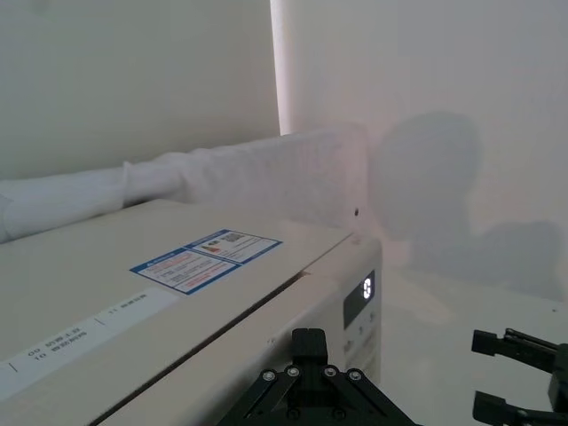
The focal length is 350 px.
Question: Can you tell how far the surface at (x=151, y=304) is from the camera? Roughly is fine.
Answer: 20 cm

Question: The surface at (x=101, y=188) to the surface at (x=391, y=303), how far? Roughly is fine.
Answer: 51 cm

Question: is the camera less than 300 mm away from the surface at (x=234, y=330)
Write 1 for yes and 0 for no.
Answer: 1

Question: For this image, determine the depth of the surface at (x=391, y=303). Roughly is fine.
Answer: 64 cm

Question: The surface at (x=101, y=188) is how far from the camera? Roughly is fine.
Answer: 39 cm

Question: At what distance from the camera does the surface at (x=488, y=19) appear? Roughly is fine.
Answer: 67 cm

